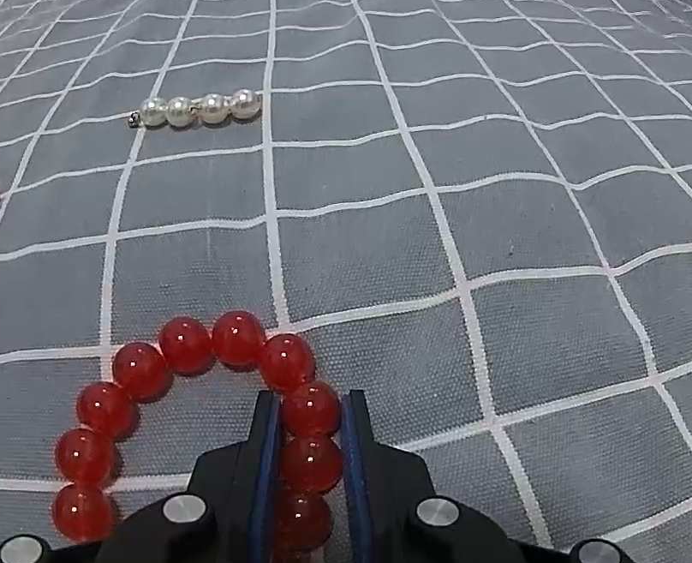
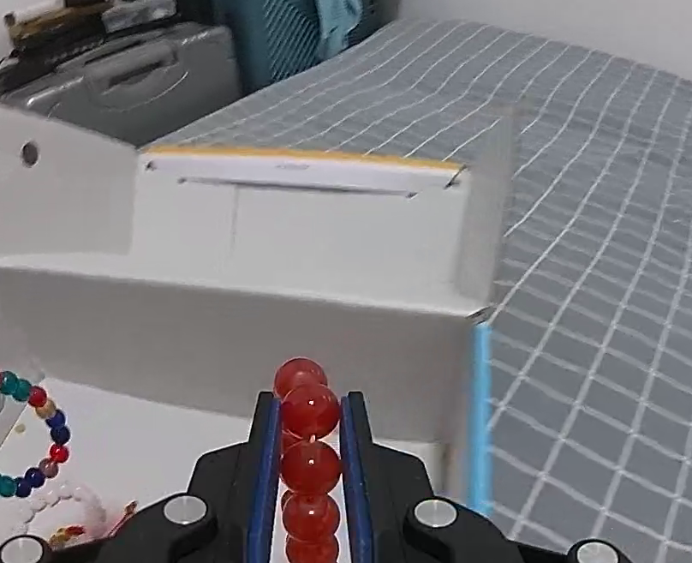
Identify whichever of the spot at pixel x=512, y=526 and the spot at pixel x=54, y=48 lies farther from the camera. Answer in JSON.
{"answer": "spot at pixel x=54, y=48"}

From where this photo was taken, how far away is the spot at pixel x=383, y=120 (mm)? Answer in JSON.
{"answer_mm": 817}

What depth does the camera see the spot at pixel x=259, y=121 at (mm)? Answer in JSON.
{"answer_mm": 838}

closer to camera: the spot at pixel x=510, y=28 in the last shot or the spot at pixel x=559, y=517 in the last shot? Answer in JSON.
{"answer": "spot at pixel x=559, y=517 in the last shot"}

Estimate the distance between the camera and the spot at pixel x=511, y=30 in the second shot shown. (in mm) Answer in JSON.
{"answer_mm": 1060}

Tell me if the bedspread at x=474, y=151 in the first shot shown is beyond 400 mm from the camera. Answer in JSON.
{"answer": false}

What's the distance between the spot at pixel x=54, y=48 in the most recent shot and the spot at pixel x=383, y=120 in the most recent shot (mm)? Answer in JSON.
{"answer_mm": 591}

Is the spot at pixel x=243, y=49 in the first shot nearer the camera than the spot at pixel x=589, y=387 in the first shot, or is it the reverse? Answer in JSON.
{"answer": "spot at pixel x=589, y=387 in the first shot"}

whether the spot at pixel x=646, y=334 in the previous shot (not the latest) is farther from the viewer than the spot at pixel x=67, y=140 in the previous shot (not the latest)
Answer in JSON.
{"answer": false}

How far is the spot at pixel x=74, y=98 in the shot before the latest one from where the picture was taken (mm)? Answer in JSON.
{"answer_mm": 210}

